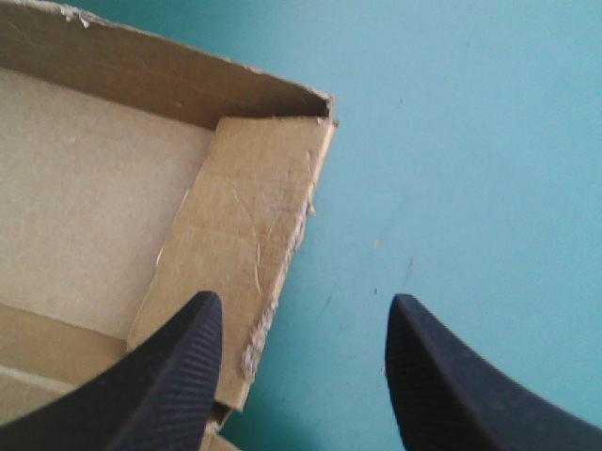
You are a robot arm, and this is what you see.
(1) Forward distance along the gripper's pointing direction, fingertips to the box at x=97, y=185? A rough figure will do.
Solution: The box at x=97, y=185: 21 cm.
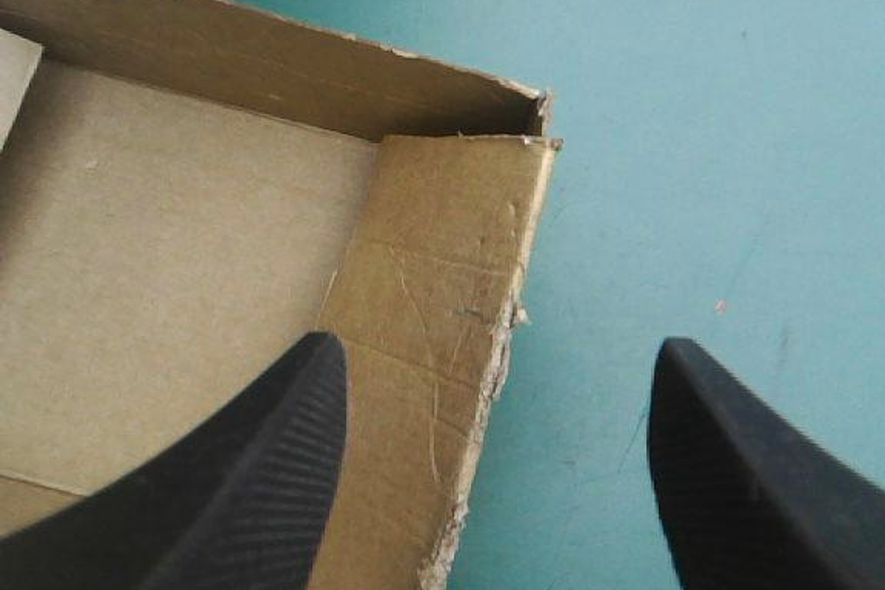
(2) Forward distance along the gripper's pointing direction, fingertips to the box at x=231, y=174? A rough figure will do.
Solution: The box at x=231, y=174: 19 cm.
